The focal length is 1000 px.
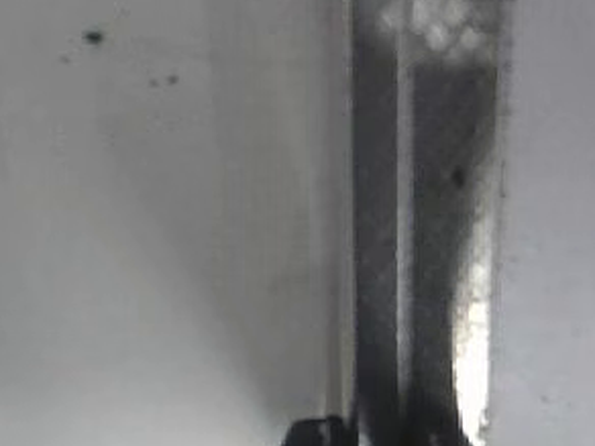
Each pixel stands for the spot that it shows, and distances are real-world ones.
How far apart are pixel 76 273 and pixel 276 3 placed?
38 mm

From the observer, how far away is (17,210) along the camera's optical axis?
4.37 inches

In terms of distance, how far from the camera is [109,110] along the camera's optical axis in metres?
0.106

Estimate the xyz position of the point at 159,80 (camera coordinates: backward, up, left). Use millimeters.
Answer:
(-105, 15, 14)

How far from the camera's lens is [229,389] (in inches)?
4.80

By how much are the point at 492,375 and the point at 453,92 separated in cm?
3.6

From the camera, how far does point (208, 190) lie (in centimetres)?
11.1

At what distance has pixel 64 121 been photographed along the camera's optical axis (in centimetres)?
10.7

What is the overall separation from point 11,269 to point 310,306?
0.034 metres

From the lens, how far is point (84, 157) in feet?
0.356

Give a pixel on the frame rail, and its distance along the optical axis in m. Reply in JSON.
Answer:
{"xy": [437, 80], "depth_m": 0.102}

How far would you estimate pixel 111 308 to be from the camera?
0.382 feet

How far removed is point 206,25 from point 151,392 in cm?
4.6

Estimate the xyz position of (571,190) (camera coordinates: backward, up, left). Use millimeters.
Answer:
(-113, 4, -31)

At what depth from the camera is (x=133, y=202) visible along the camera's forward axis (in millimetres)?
111
